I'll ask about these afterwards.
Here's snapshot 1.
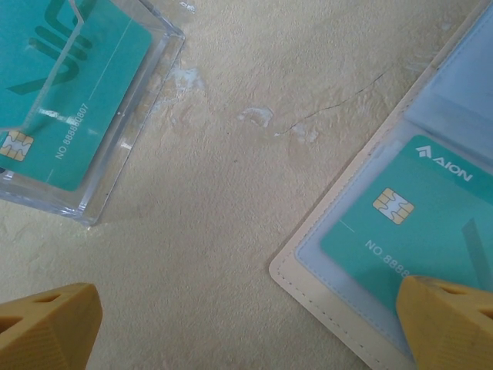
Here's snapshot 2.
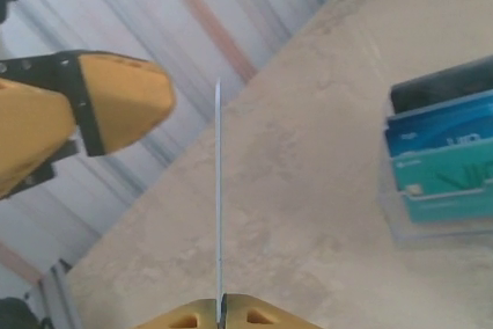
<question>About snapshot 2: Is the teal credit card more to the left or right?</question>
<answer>Right.</answer>
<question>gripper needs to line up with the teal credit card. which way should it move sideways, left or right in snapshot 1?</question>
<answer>Right.</answer>
